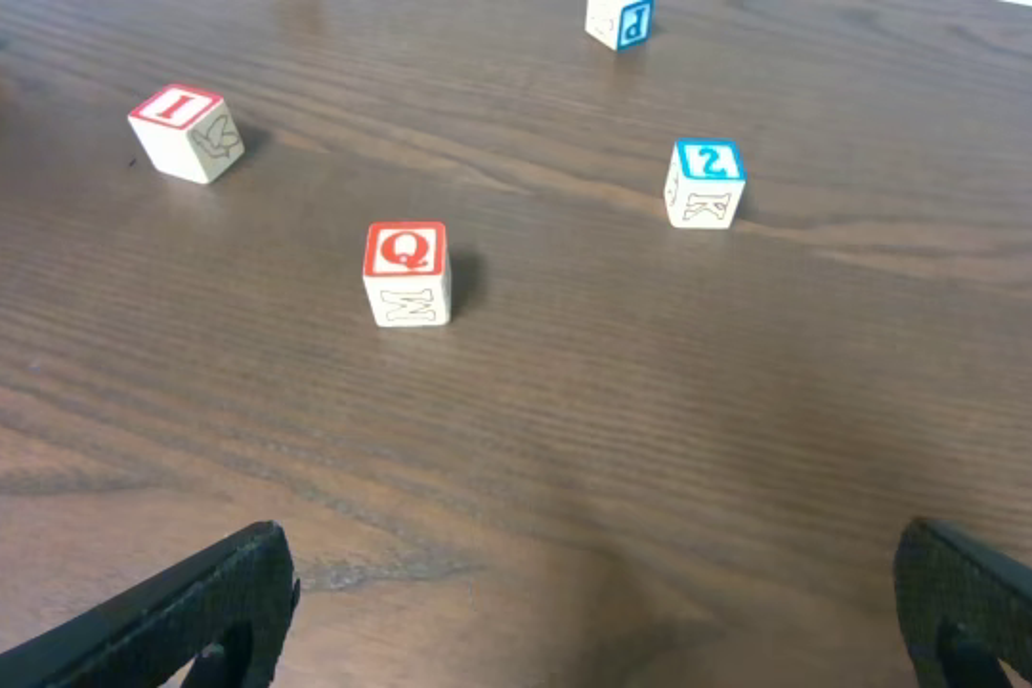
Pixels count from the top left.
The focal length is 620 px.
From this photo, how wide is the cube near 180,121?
The cube near 180,121 has a width of 0.044 meters.
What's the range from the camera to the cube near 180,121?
The camera sees the cube near 180,121 at a depth of 0.277 meters.
